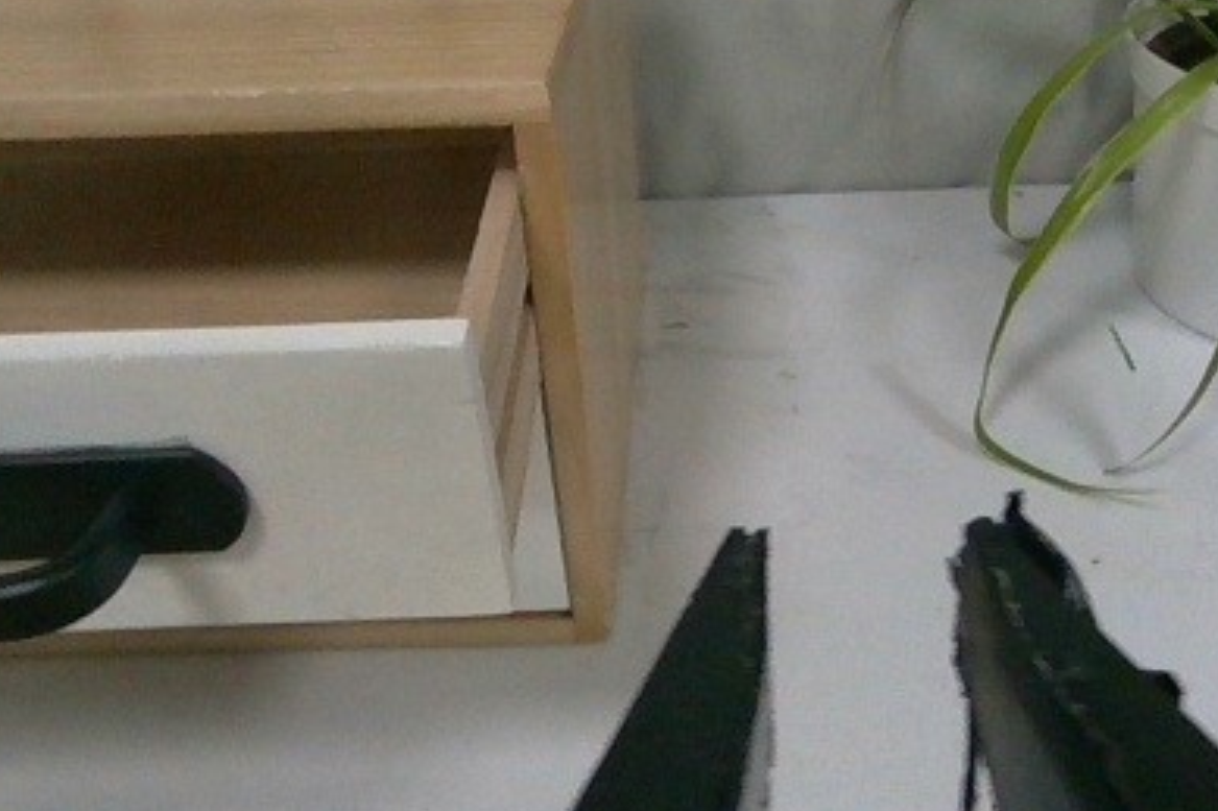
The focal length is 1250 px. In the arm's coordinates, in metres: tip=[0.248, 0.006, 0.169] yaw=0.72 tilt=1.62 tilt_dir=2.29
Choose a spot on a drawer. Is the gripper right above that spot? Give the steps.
Drawer: at (333, 474)
Where the gripper would land: below the image
Gap right in the image ≈ -0.090 m
Gap up in the image ≈ 0.136 m
Image right, in the arm's axes = (cos(yaw), sin(yaw)) = (cos(0.72), sin(0.72)) = (0.752, 0.659)
Image up, in the arm's axes = (-sin(yaw), cos(yaw)) = (-0.659, 0.752)
Move = gap right * image right + gap up * image up = -0.090 * (0.752, 0.659) + 0.136 * (-0.659, 0.752) = (-0.157, 0.043) m
Goal = tip + move = (0.248, 0.006) + (-0.157, 0.043) = (0.091, 0.049) m
Length of the move = sqrt((-0.157)^2 + 0.043^2) = 0.163 m
Lined up (within 0.02 m)? 0.163 >= 0.02, so no
